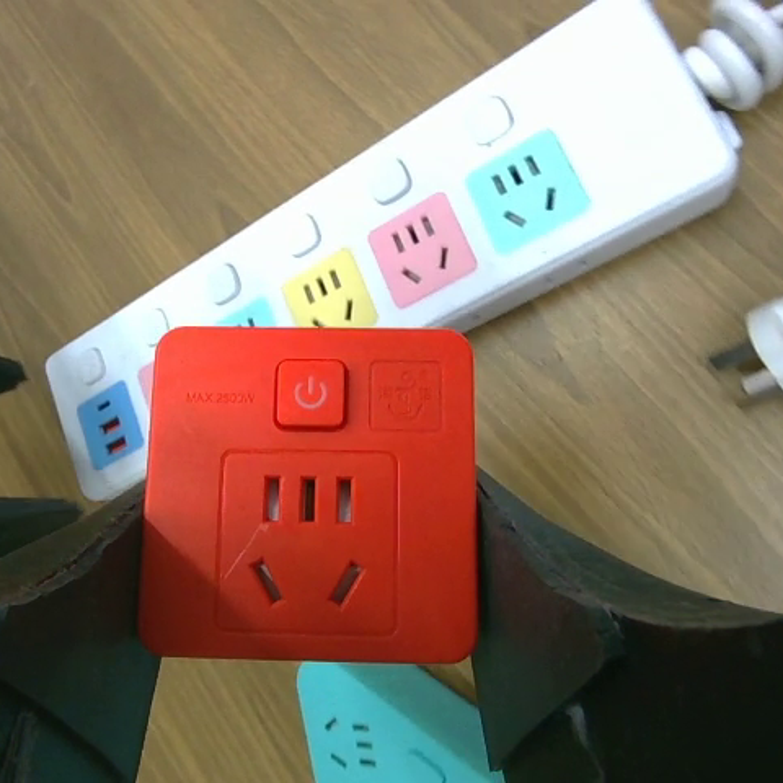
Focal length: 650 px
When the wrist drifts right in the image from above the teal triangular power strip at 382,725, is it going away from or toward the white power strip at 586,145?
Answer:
Toward
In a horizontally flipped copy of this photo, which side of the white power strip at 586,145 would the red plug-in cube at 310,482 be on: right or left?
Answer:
Right
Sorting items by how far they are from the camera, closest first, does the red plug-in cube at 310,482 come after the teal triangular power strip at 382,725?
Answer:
No
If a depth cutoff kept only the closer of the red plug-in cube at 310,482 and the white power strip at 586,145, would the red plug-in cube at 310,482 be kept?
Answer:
Yes
